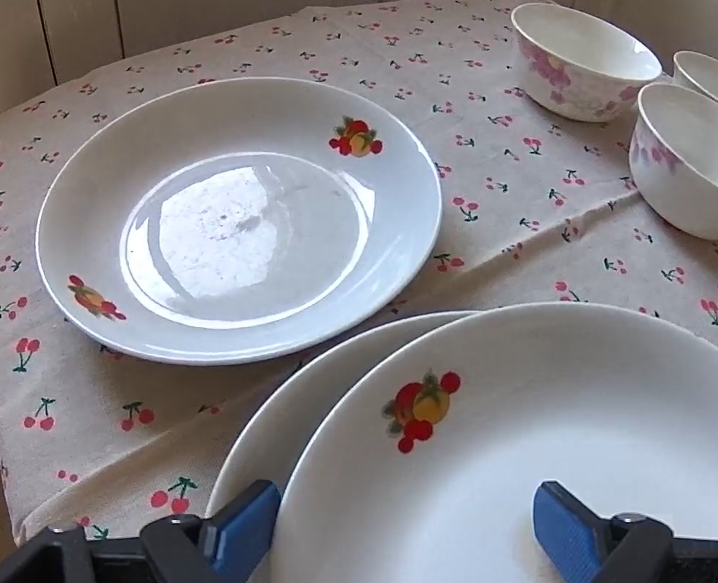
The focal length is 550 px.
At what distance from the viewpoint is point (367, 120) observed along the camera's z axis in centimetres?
27.5

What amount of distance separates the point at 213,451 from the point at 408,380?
0.268ft

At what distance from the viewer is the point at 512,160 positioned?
0.31m

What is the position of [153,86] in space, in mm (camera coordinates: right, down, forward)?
(-142, -144, 338)

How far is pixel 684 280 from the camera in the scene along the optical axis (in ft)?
0.86

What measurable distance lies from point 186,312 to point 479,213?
154 mm

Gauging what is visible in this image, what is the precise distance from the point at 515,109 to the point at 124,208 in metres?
0.26

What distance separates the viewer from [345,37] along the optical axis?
0.39m

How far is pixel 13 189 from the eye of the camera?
273 mm

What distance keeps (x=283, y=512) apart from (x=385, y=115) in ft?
0.68

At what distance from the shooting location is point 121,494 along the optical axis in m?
0.17

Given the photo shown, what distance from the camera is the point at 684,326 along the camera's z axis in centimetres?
24.0

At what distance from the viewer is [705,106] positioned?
0.29 metres

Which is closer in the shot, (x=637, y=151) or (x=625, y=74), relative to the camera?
(x=637, y=151)

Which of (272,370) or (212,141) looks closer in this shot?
(272,370)

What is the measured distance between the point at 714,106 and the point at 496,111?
151 millimetres

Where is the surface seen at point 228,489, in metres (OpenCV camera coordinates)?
(-0.039, 0.056, 0.147)

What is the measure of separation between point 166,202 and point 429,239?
139 millimetres

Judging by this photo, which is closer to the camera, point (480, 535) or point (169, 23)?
point (480, 535)

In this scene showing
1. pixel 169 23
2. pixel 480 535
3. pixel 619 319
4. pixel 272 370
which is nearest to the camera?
pixel 480 535

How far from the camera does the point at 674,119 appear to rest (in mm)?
294

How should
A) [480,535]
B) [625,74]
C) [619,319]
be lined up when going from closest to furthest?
[480,535] → [619,319] → [625,74]

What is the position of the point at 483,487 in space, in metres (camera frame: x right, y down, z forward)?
(0.037, 0.058, 0.152)
